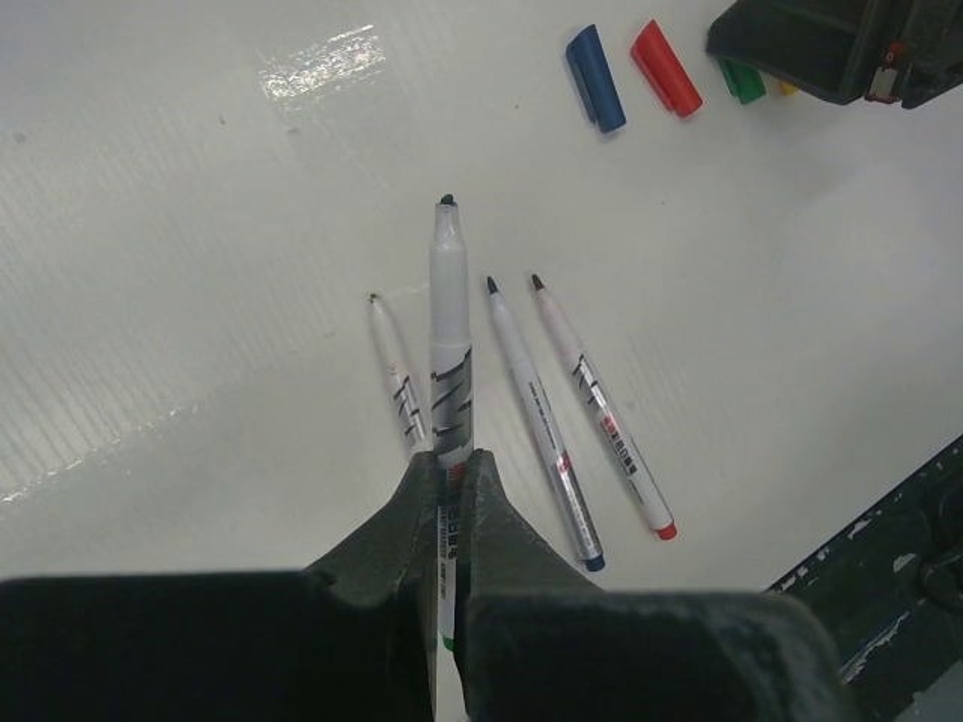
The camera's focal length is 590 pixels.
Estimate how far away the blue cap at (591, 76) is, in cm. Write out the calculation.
Real size ≈ 4.1 cm
Edge pixels: (577, 33), (610, 131)
Size in the image = sqrt((610 - 577)^2 + (131 - 33)^2) = 103 px
Distance from the camera = focal length * real size / size in the image = 590 * 4.1 / 103 = 23.5 cm
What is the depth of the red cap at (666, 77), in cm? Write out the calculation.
Real size ≈ 4.0 cm
Edge pixels: (641, 34), (688, 114)
Size in the image = sqrt((688 - 641)^2 + (114 - 34)^2) = 93 px
Distance from the camera = focal length * real size / size in the image = 590 * 4.0 / 93 = 25.4 cm
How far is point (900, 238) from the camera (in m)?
0.31
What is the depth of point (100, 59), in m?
0.19
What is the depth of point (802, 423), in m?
0.30
